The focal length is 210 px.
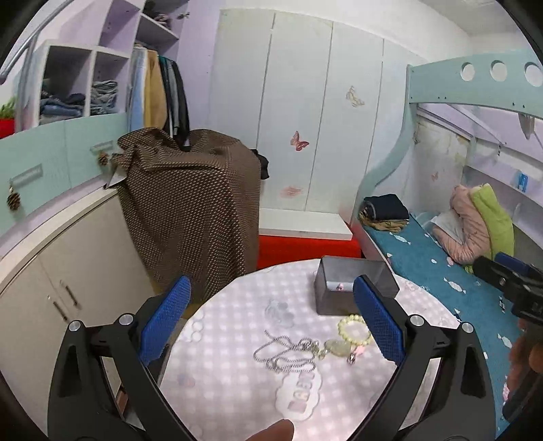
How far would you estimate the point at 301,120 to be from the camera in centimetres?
125.3

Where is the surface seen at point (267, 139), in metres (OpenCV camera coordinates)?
(-0.027, -0.522, 1.312)

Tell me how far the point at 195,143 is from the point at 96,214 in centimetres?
72.4

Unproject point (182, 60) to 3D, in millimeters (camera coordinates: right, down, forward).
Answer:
(-577, -1008, 958)

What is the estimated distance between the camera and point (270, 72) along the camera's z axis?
110.7 cm

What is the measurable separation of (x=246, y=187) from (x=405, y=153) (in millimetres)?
1248

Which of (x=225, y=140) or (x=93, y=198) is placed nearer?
(x=93, y=198)

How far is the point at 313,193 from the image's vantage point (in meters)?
1.478

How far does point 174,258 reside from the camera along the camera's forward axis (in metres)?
0.790

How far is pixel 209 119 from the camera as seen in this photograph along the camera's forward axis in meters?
1.233

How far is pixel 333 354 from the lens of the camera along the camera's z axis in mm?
264

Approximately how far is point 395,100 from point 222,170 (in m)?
1.365

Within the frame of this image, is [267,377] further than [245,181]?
No

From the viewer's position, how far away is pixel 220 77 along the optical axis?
1104 millimetres

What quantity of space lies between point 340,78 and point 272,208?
105.8 centimetres

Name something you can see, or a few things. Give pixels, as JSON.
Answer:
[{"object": "low beige cabinet", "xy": [51, 264]}]

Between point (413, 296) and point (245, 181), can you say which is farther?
point (245, 181)

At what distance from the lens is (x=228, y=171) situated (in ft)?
2.206
